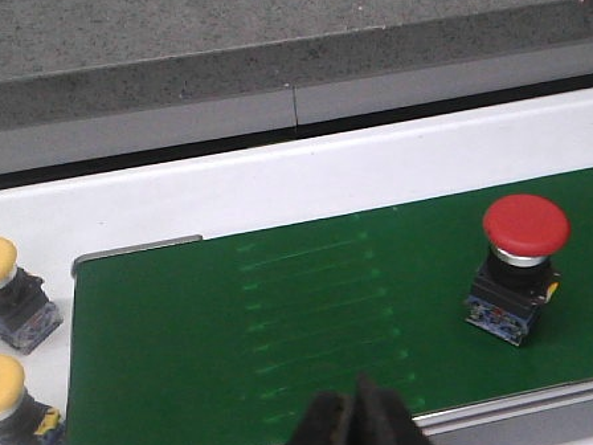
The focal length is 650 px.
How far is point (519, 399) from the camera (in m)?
0.329
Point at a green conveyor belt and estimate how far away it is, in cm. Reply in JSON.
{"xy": [205, 341], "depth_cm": 35.5}
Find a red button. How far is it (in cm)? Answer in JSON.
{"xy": [523, 224], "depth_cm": 29.2}
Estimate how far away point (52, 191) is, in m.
0.536
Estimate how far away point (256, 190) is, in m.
0.529
